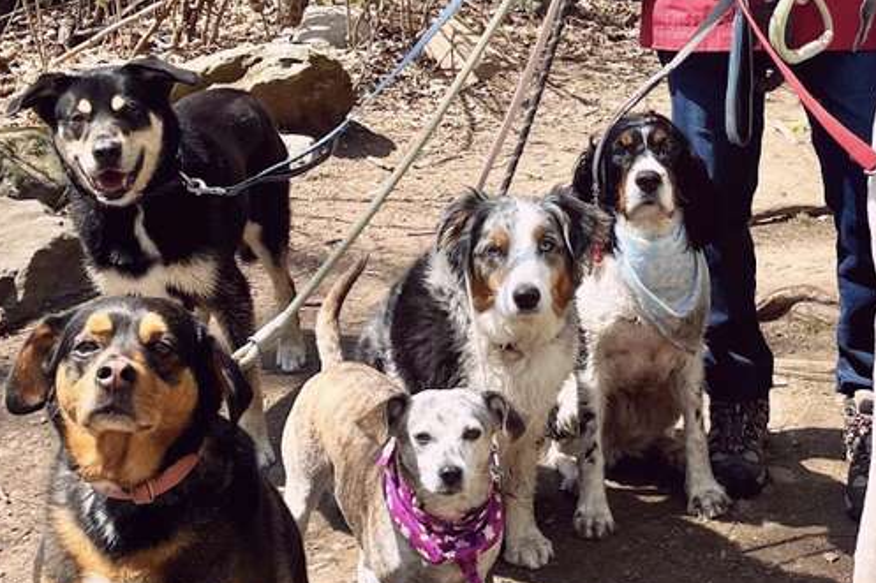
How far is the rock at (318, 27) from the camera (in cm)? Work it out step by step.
Endpoints: (286, 31), (350, 31)
Physical size ≈ 40.0 cm
Size in pixels = 350 - 286 = 64 px
Focal length ≈ 1550 px
Distance from the camera = focal length * physical size / size in pixels = 1550 * 40.0 / 64 = 968.8 cm
